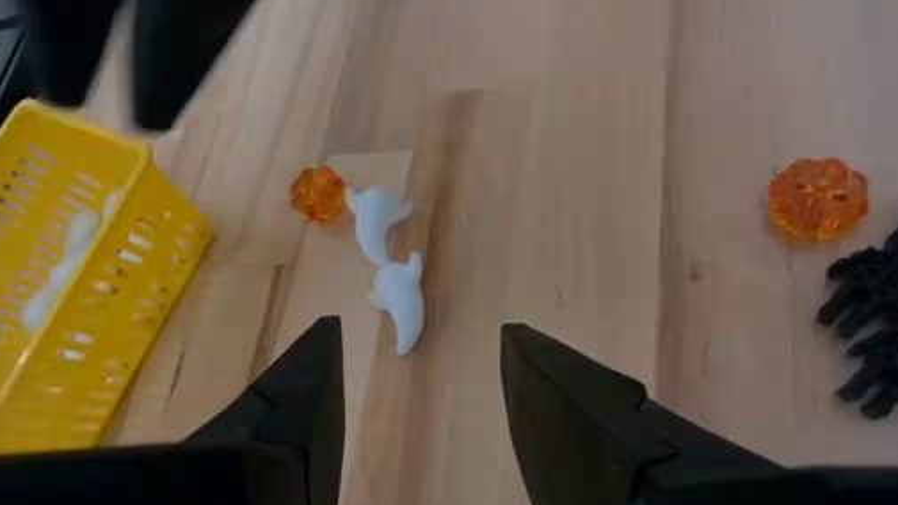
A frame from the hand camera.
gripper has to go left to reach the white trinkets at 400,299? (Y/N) Y
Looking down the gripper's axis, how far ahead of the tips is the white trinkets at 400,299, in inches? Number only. 3.2
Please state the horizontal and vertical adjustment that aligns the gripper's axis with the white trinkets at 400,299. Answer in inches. 0.4 to the left, 1.0 down
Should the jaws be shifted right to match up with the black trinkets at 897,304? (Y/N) Y
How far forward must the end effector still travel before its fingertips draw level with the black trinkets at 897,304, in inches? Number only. 1.2
